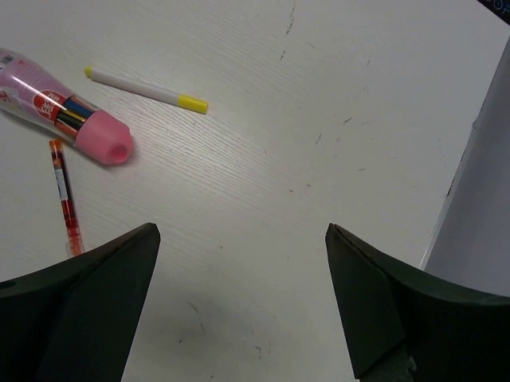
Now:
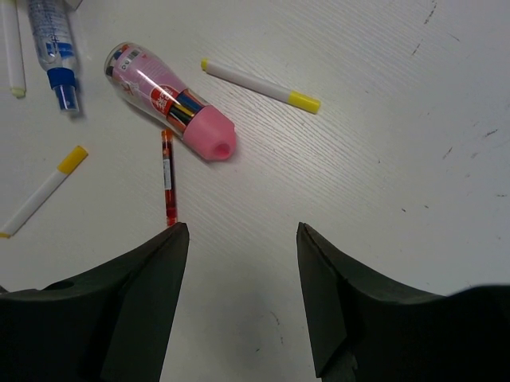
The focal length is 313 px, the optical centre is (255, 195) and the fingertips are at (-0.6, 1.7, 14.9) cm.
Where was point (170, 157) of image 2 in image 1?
[63, 166]
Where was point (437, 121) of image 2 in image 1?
[307, 113]
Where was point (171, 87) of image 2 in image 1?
[57, 92]
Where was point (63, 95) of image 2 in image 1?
out of view
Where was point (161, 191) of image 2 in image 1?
[56, 203]
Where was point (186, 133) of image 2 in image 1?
[78, 138]
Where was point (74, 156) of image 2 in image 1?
out of view
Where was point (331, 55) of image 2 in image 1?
[212, 60]
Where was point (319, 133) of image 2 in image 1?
[210, 131]
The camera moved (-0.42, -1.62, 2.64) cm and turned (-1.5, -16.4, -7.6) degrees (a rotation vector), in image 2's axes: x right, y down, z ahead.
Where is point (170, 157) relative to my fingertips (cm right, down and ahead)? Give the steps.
In image 1: (63, 166)
Lens distortion: small
Corrected for the turn = (63, 166) rotated by (1.5, 16.4, 7.6) degrees = (175, 145)
Shift in y = 145 - 157 = -12 px
Pixels from centre = 145 - 195 = -50 px
Depth = (focal length * move down - pixels from centre * move ahead) / shift = (313 * (-1.62) - (-50) * 2.64) / (-12) = (-507.06 - (-132)) / (-12) = -375.06 / (-12) = 31.3 cm
Right of the camera = (x - centre x) * depth / focal length = (170 - 255) * 31.3 / 313 = -8.5 cm
Down from the camera = (y - centre y) * depth / focal length = (157 - 195) * 31.3 / 313 = -3.8 cm
Offset = (right, down, depth) - fingertips = (-8.5, -3.8, 31.3) - (-0.6, 1.7, 14.9) = (-7.9, -5.5, 16.4) cm
Is that point where the fingertips would close? no
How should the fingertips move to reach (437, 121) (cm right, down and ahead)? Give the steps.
In image 1: (307, 113)
Lens distortion: small, but the point shifts too little to triangulate reliably
Depth: about 29.5 cm
Right of the camera: about 17.4 cm
Down from the camera: about -7.1 cm
Offset = (right, down, depth) - fingertips = (17.4, -7.1, 29.5) - (-0.6, 1.7, 14.9) = (18.0, -8.8, 14.6) cm
Is that point where the fingertips would close? no
